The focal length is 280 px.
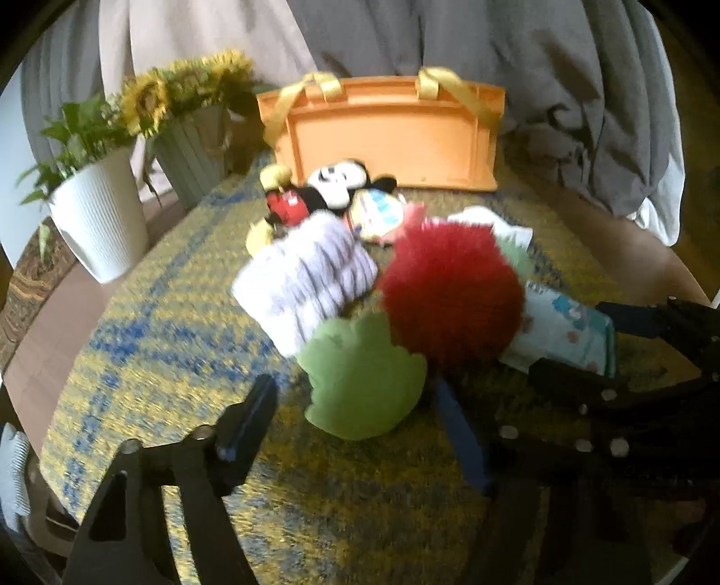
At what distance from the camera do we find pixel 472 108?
217mm

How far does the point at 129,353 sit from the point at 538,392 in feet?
0.91

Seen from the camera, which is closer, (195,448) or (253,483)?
(195,448)

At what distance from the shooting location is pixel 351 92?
0.23 metres

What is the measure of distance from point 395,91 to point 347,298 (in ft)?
0.79

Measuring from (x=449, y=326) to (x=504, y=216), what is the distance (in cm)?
21.9

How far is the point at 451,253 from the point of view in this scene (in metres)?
0.11

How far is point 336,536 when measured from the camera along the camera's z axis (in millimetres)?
85

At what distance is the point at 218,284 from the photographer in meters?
0.21

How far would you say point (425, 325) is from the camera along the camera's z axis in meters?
0.11

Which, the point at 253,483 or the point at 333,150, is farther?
the point at 333,150

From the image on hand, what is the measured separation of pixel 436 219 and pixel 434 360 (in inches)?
7.12

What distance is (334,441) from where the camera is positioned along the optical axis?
0.12 m

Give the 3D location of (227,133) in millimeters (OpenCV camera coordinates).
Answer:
(-210, -280, 350)

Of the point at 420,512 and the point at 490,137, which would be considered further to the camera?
the point at 490,137

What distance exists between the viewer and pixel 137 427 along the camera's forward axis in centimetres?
12.0

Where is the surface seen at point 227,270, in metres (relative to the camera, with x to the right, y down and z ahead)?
(-0.115, -0.032, 0.225)

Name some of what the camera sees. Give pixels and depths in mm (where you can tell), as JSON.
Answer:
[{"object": "lilac knit roll", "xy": [305, 279], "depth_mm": 131}, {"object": "white pot", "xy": [100, 220]}, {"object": "yellow-blue plaid cloth", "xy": [147, 360], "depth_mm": 158}, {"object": "mouse doll", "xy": [324, 192], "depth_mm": 246}, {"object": "green plush", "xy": [364, 381], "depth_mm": 108}, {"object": "orange basket", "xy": [386, 136], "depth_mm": 272}]
